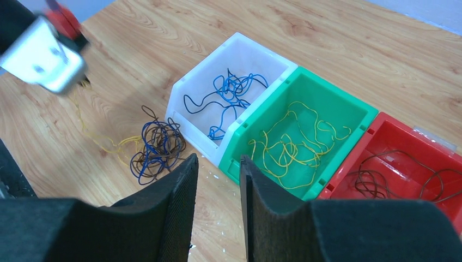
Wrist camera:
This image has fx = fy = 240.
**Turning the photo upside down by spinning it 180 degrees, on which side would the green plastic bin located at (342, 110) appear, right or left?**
Left.

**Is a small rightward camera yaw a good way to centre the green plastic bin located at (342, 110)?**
Yes.

